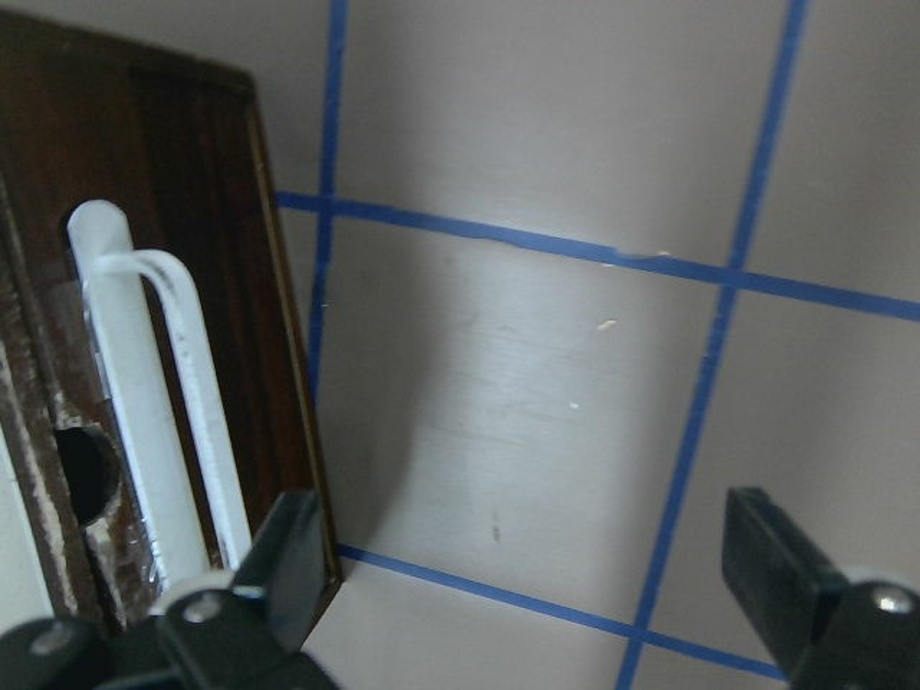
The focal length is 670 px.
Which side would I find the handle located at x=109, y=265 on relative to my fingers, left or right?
Left, no doubt.
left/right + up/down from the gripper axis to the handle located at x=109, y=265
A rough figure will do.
Move the gripper 0.15 meters left and 0.05 meters up.
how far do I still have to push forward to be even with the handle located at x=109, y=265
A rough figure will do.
Something like 0.11 meters.
